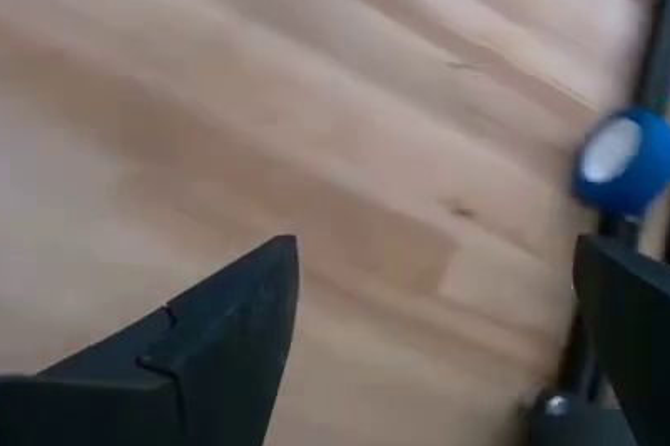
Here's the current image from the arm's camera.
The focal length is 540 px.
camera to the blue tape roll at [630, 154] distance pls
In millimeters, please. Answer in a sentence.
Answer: Its depth is about 314 millimetres.
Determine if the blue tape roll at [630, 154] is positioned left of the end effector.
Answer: no
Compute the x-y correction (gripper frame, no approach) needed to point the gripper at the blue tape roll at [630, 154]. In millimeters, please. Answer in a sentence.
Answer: You'd move 125 millimetres right and 51 millimetres down.
